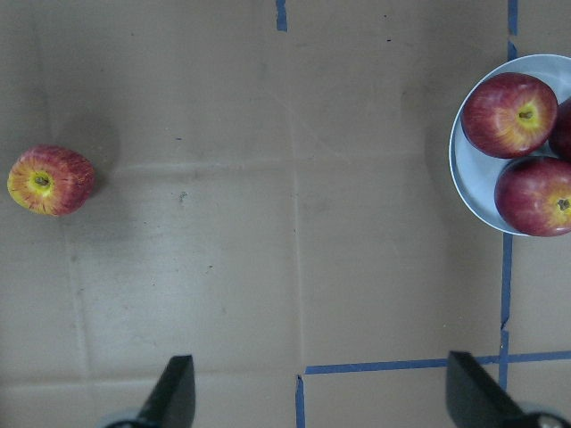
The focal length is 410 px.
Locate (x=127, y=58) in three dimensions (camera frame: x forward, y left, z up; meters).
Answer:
(0.423, 0.163, 0.159)

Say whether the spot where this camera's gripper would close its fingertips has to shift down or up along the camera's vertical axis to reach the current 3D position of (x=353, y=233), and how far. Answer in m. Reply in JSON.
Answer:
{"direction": "up", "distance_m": 0.037}

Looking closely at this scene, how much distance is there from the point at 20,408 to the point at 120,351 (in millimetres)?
142

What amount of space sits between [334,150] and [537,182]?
0.639ft

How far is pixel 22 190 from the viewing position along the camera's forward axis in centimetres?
37.9

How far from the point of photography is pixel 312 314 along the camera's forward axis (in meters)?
0.466

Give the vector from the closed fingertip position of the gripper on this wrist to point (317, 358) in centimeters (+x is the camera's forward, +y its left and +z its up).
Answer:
(31.3, -2.2, -10.7)

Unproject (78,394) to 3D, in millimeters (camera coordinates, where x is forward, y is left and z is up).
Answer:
(477, 242, -209)

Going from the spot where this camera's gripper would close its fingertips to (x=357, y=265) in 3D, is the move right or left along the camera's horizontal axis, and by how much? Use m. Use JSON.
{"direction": "right", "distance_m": 0.065}

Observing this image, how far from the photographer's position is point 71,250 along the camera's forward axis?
0.452 metres

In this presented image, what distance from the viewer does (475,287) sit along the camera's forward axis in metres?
0.463

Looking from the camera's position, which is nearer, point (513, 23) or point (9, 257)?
point (513, 23)

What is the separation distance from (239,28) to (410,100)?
7.50 inches

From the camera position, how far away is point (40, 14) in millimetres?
415

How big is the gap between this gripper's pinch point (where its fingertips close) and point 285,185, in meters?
0.297

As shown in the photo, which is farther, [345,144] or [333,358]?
[333,358]

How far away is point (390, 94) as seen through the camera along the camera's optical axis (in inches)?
16.95

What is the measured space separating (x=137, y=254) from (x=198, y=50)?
8.88 inches

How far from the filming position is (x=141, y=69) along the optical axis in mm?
424

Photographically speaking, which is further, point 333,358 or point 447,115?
point 333,358

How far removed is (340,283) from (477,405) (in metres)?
0.340

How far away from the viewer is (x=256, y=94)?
1.409ft

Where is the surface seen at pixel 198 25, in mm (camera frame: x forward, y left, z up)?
(419, 90, 191)

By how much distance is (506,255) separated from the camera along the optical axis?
0.457m

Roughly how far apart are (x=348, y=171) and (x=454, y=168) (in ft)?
0.356
